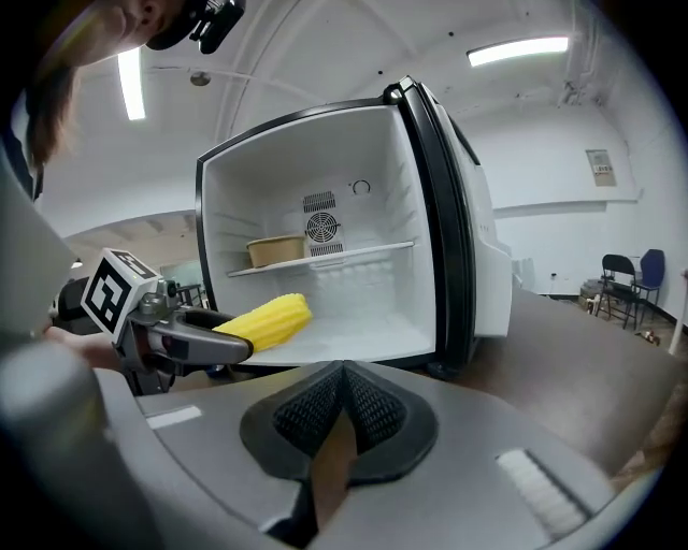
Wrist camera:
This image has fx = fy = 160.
The distance separating the corn located at (269, 319) and the point at (444, 157) is roughly 29.6 cm.
The corn located at (269, 319) sits 16.2 cm from the camera.
The distance of the point at (340, 400) from the point at (323, 160) is about 44.0 cm.
